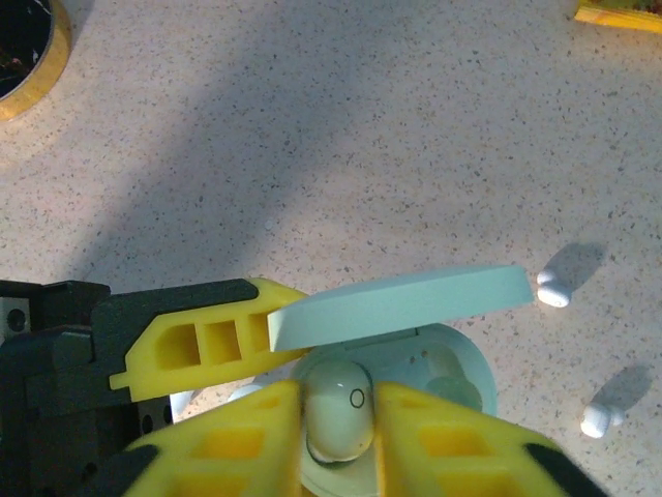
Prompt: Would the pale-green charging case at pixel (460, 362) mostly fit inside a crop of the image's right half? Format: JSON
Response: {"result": "yes"}

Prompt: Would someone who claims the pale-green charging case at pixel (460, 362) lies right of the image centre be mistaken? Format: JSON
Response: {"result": "no"}

